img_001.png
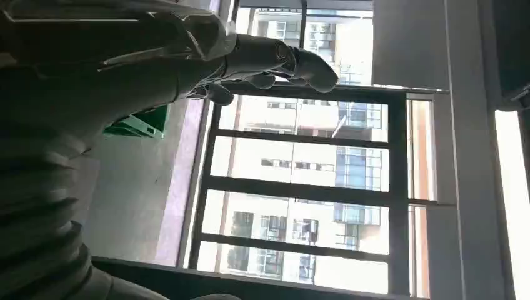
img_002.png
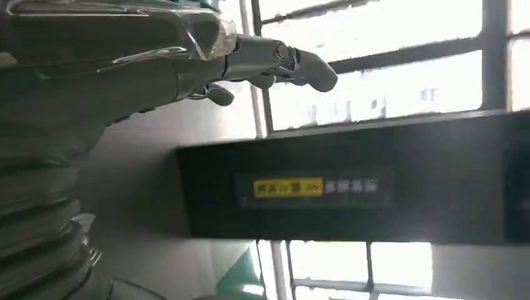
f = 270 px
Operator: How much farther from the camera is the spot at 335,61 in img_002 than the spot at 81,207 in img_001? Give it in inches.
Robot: 72.0 in
